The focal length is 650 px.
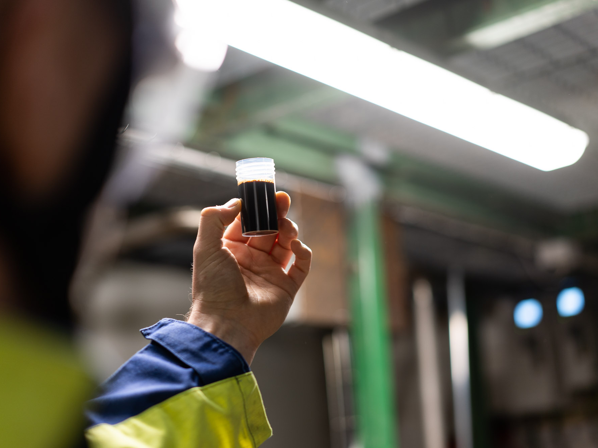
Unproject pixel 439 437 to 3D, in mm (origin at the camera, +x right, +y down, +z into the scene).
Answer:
(797, 1212, 3694)

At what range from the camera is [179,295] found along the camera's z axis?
291cm

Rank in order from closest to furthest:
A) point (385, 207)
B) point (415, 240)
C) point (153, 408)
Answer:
point (153, 408) < point (385, 207) < point (415, 240)

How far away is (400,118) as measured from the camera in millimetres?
2450

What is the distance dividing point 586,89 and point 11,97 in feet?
7.34

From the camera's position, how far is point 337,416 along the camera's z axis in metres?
2.71

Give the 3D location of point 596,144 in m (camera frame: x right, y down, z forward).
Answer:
(1.08, -0.29, 2.36)

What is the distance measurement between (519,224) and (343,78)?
1724mm

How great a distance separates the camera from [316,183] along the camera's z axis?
259 cm

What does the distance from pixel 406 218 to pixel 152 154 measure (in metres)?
1.41

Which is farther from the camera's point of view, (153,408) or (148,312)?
(148,312)

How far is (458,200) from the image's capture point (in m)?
3.06

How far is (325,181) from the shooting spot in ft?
8.63

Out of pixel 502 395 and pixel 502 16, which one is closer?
pixel 502 16

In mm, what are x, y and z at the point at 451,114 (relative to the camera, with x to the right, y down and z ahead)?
(476, -344, 2034)

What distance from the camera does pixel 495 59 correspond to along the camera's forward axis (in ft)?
6.75

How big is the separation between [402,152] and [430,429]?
5.69 feet

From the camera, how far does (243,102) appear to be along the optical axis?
7.24 ft

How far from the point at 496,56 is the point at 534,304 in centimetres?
190

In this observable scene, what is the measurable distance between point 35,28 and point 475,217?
10.1 ft

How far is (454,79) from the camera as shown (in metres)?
1.90

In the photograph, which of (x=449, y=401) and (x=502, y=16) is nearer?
(x=502, y=16)

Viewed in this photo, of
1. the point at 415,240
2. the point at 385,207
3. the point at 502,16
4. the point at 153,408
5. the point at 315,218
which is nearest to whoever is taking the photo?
the point at 153,408
